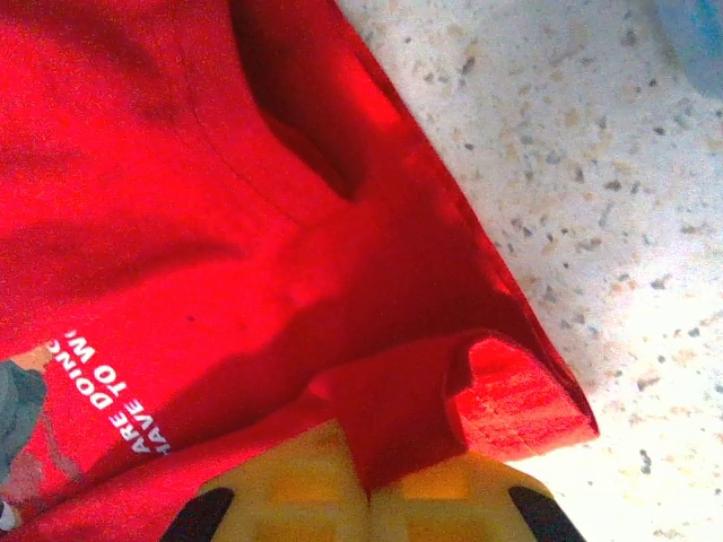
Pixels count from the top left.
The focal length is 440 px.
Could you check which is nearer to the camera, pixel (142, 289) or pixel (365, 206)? pixel (365, 206)
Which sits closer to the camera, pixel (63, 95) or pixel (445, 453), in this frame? pixel (445, 453)
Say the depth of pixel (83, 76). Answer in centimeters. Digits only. 10.3
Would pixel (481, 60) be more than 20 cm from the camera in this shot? No
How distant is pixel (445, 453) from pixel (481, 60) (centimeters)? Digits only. 7.4
